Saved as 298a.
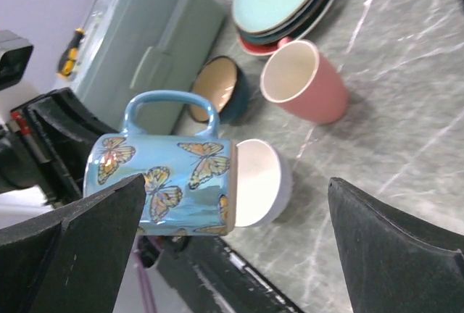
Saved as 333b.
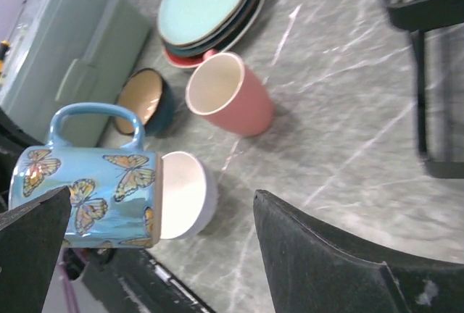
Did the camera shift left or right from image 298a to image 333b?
Right.

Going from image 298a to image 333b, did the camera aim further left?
No.

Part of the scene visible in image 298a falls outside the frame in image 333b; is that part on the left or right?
Left.

